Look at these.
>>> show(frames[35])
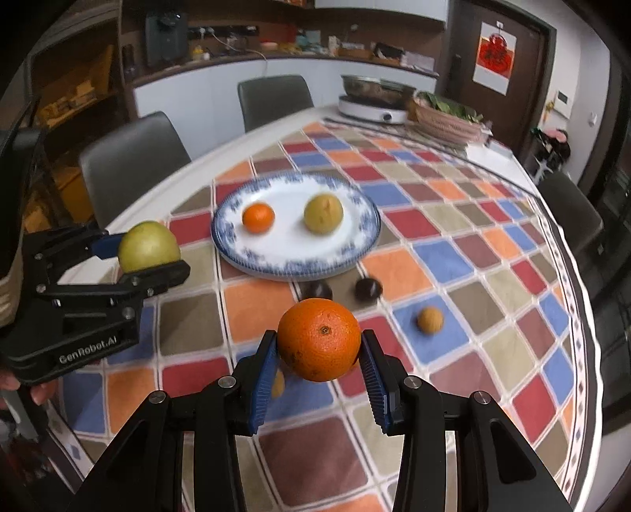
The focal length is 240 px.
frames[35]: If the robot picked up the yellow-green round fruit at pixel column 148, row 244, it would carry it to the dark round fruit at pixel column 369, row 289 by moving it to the right in the frame.
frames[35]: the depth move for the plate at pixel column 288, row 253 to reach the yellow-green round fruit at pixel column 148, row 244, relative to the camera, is closer
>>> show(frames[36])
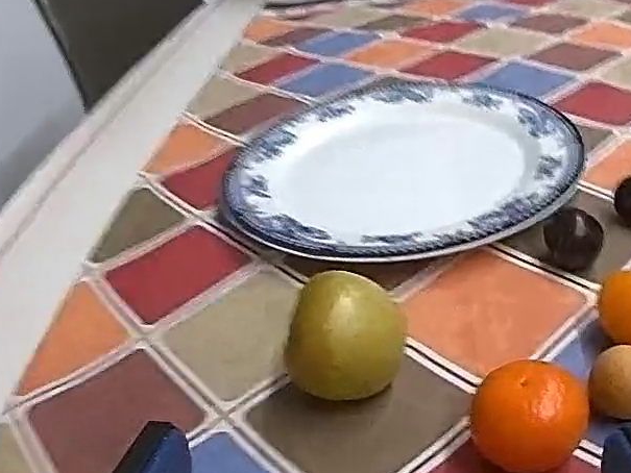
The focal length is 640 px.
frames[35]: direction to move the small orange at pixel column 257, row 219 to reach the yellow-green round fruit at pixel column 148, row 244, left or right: left
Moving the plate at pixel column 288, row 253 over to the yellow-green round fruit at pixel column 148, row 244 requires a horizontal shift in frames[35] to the left.
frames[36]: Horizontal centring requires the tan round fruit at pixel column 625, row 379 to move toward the left.
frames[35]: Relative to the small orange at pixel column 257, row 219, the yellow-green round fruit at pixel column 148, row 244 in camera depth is closer.
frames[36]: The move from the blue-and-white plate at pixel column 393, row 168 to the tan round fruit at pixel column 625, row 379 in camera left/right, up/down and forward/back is 82 mm right, 99 mm down and 176 mm back.
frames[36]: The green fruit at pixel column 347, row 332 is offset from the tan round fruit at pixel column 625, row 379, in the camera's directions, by 98 mm left, 17 mm up and 10 mm forward.
